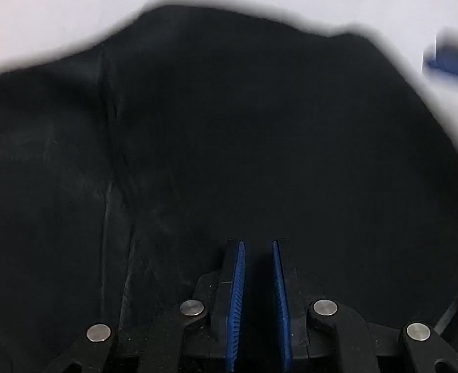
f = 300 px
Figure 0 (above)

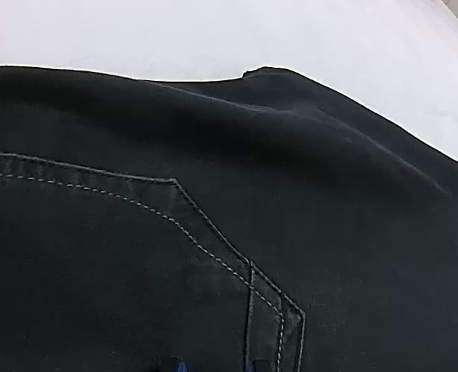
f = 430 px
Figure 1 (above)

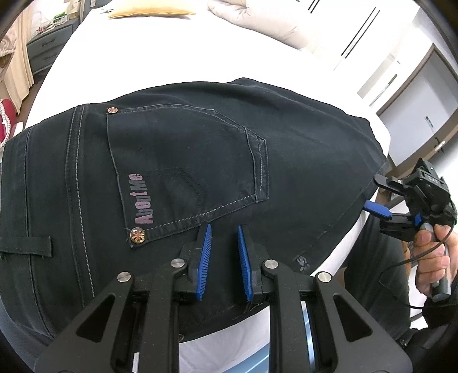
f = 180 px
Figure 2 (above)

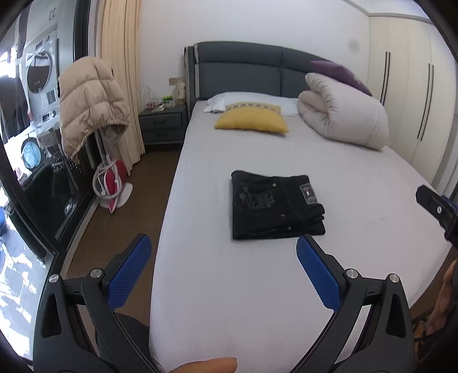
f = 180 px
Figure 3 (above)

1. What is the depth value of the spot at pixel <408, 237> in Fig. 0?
6.3 inches
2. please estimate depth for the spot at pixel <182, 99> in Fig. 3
86.6 inches
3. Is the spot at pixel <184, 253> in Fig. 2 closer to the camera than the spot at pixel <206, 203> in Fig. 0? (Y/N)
Y
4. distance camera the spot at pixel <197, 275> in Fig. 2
2.8 inches
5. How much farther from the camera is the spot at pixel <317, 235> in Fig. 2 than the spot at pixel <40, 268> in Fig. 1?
1.8 inches
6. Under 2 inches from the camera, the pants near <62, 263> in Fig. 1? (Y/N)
N
